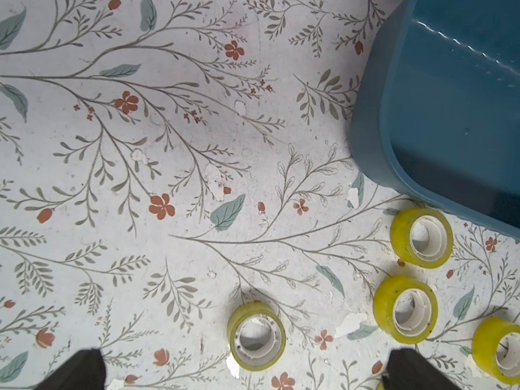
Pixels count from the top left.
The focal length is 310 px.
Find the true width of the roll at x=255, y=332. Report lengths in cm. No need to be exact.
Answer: 4 centimetres.
